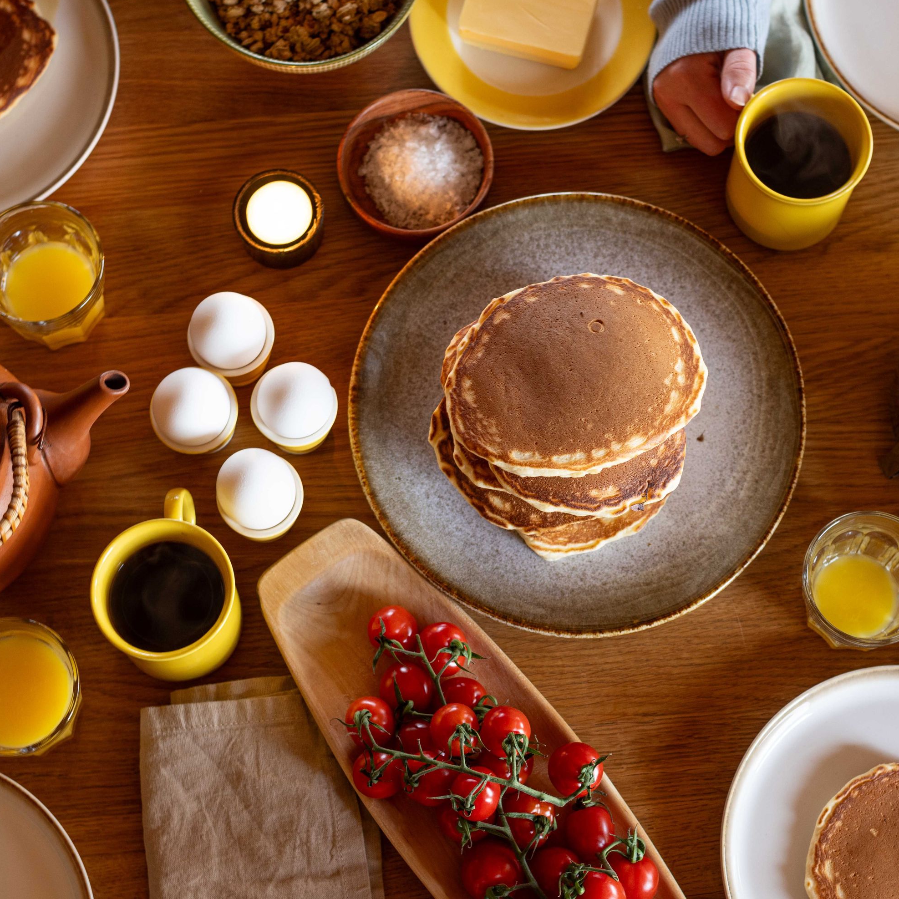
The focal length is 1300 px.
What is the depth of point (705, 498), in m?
0.759
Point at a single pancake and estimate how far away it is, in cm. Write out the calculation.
Position in the image: (573, 377)
Endpoints: (447, 401), (698, 349)
Span in the image = sqrt((698 - 447)**2 + (401 - 349)**2) = 256 px
Physical span ~ 14.4 cm
Distance = focal length * physical span / span in the image = 1300 * 14.4 / 256 = 73.1 cm
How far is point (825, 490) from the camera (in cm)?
78.4
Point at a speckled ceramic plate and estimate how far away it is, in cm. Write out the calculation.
Position in the image: (716, 447)
Endpoints: (363, 338), (789, 489)
Span in the image = sqrt((789 - 363)**2 + (489 - 338)**2) = 452 px
Physical span ~ 26.9 cm
Distance = focal length * physical span / span in the image = 1300 * 26.9 / 452 = 77.4 cm
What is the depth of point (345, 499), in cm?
78.7
